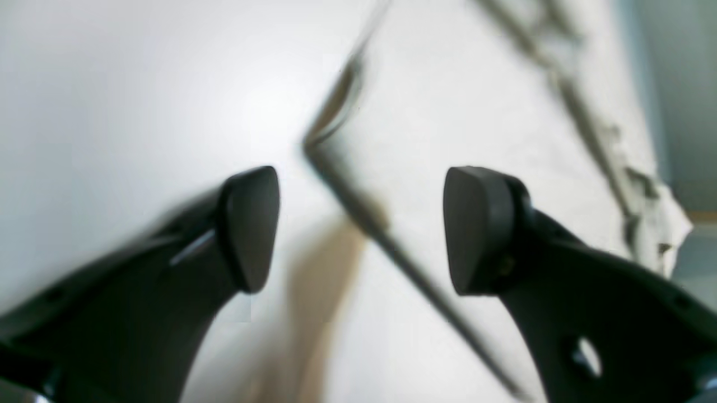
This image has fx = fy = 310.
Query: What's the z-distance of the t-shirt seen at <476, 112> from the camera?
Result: 0.224 m
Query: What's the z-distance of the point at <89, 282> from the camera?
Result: 0.051 m
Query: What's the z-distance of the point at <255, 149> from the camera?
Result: 0.124 m
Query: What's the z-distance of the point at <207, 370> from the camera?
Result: 0.107 m
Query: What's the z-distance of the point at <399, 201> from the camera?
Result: 0.170 m
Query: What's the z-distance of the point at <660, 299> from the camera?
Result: 0.048 m
